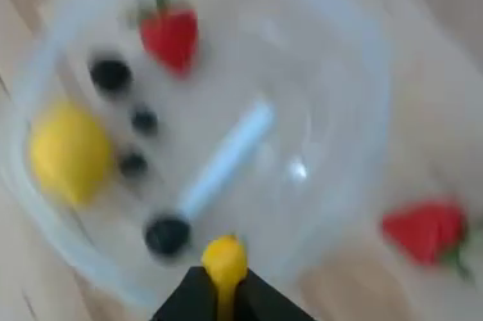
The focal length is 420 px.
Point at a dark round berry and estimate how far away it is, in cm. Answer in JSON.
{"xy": [167, 229], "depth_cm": 23.4}
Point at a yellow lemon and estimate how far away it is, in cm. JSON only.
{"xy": [70, 144], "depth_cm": 21.7}
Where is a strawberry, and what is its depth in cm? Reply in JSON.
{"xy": [167, 22], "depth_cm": 22.1}
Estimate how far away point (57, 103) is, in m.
0.27
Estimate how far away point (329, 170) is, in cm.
23.4
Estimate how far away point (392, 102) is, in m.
0.23
